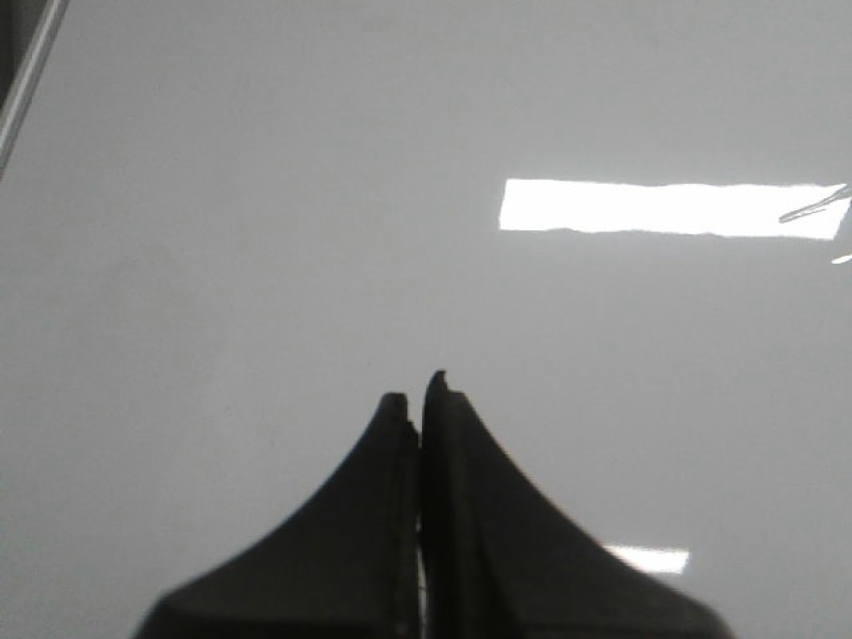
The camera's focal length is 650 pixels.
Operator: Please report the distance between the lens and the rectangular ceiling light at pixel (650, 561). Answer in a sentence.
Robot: Seen from the camera, the rectangular ceiling light at pixel (650, 561) lies at a depth of 38.7cm.
